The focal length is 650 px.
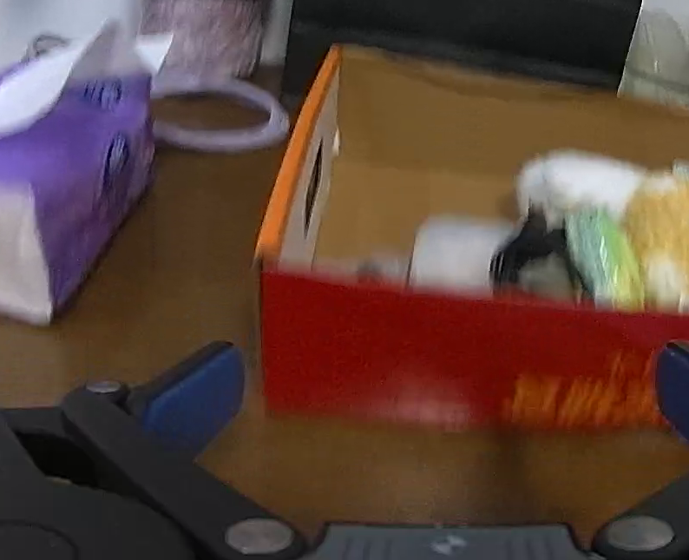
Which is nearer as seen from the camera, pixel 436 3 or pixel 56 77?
pixel 56 77

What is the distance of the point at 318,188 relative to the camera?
0.331 m

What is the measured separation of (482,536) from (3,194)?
226 mm

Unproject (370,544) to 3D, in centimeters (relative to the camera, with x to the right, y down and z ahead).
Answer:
(0.2, 2.7, 6.2)

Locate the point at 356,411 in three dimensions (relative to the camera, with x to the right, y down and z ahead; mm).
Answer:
(3, 47, 231)

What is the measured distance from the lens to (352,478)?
0.218 metres

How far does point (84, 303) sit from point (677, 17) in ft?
1.793

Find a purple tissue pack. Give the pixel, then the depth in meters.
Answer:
[15, 178], 0.226 meters

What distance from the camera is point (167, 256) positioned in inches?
12.33

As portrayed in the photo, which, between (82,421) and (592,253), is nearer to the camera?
(82,421)

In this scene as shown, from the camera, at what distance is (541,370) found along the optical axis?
0.691 ft

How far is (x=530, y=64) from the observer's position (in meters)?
0.445

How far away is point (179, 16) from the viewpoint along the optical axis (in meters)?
0.465

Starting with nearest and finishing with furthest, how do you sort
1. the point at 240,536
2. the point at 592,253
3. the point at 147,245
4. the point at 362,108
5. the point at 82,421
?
1. the point at 240,536
2. the point at 82,421
3. the point at 592,253
4. the point at 147,245
5. the point at 362,108

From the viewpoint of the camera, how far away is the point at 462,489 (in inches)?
8.54

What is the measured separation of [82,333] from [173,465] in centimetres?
20.3

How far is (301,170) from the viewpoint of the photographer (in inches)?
10.15

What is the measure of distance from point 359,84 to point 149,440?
1.095 feet
